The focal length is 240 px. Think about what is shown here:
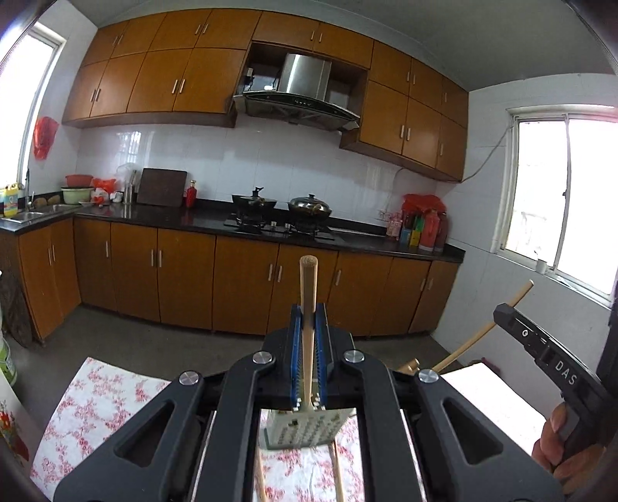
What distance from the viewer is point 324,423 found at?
1.032 ft

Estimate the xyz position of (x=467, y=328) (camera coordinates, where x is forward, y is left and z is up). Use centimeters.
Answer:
(161.5, -134.8, -65.7)

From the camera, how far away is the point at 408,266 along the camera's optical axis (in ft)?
5.522

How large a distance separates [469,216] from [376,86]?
1.356m

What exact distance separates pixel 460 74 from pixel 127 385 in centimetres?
282.8

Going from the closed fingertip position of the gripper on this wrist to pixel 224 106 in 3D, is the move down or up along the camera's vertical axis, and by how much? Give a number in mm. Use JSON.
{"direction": "up", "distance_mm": 993}

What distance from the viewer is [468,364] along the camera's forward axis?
1.512 metres

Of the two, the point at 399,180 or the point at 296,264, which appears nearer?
the point at 296,264

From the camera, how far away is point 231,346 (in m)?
1.461

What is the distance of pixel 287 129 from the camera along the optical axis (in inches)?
70.43

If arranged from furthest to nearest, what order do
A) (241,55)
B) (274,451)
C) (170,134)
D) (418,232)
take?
1. (418,232)
2. (170,134)
3. (241,55)
4. (274,451)

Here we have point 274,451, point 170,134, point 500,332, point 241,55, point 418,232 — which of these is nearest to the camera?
point 274,451

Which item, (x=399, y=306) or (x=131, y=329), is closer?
(x=131, y=329)

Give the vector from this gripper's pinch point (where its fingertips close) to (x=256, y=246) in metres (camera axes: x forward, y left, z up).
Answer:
(1.274, 0.309, 0.063)

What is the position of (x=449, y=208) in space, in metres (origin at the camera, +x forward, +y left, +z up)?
(2.028, -1.387, 0.419)

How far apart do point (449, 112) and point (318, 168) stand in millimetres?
1376

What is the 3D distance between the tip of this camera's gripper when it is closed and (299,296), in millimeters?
1452

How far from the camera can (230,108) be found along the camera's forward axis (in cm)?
134.2

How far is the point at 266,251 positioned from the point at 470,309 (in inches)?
66.92

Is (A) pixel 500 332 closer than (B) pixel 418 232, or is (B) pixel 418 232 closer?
(A) pixel 500 332

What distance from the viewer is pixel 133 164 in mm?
1551

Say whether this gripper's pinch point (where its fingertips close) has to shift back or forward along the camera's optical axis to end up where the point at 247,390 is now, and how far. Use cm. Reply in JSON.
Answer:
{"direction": "back", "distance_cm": 7.0}

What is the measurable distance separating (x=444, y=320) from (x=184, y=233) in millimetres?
2241

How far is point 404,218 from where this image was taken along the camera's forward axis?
211.1 cm

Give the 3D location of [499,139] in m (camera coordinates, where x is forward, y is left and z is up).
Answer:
(1.361, -1.622, 0.948)

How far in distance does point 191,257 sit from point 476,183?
2334mm

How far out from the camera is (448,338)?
1809mm
